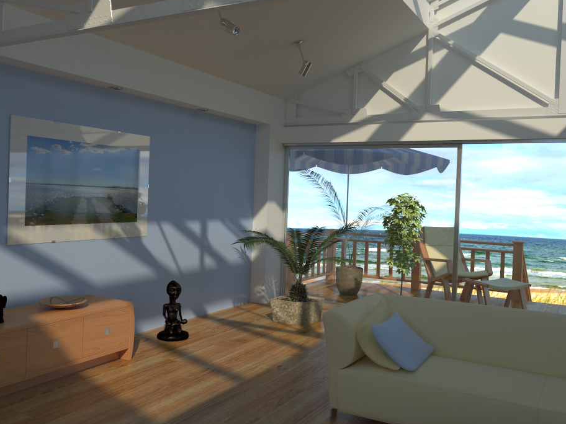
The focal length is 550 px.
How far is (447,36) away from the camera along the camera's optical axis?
6.03 m

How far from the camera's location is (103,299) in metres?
4.39

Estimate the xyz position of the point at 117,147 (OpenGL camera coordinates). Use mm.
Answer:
(-1451, 569, -4820)

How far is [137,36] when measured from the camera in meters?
4.51

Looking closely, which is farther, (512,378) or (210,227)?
(210,227)

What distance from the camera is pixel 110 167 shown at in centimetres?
476

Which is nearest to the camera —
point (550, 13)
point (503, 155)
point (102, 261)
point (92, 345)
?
point (92, 345)

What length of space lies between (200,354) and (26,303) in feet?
4.61

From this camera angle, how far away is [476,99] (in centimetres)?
590

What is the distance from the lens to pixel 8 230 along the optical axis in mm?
3958

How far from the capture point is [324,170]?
681cm

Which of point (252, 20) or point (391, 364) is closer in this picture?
point (391, 364)

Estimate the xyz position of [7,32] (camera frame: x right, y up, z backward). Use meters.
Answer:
(-1.73, 1.13, -3.45)

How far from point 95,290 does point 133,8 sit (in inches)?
103

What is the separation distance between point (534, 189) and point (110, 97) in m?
9.67

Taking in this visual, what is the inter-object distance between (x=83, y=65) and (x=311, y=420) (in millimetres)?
3065

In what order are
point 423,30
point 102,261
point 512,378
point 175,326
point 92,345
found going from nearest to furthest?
point 512,378, point 92,345, point 102,261, point 175,326, point 423,30

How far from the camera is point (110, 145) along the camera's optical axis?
4751 mm

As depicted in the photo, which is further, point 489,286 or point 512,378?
point 489,286

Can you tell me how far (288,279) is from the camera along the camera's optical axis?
7.07m

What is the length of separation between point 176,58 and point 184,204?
147 cm

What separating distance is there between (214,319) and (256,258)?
1190 mm

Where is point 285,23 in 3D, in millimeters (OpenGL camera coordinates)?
(20, 1731, -5015)
